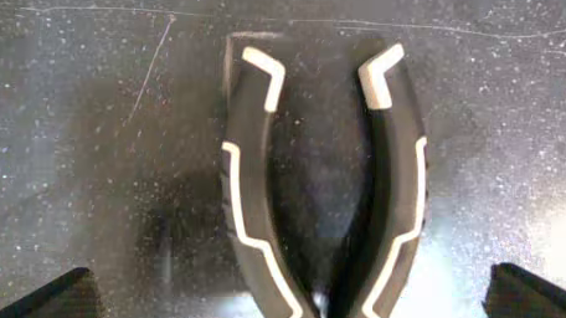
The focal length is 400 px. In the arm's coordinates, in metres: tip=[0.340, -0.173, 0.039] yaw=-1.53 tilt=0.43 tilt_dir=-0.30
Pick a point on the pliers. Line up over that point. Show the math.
Pliers: at (374, 281)
Where the gripper would land: (281, 273)
Error right in the picture ≈ 0.026 m
Error up in the picture ≈ -0.003 m
Picture right, in the arm's axes = (cos(yaw), sin(yaw)) = (cos(-1.53), sin(-1.53)) = (0.041, -0.999)
Picture up, in the arm's axes = (-sin(yaw), cos(yaw)) = (0.999, 0.041)
Move = error right · picture right + error up · picture up = 0.026 · (0.041, -0.999) + (-0.003) · (0.999, 0.041) = (-0.002, -0.026) m
Goal = tip + move = (0.340, -0.173) + (-0.002, -0.026) = (0.338, -0.199) m
Length of the move = √((-0.002)² + (-0.026)²) = 0.026 m
Lined up already (within 0.02 m)? 0.026 ≥ 0.02, so no
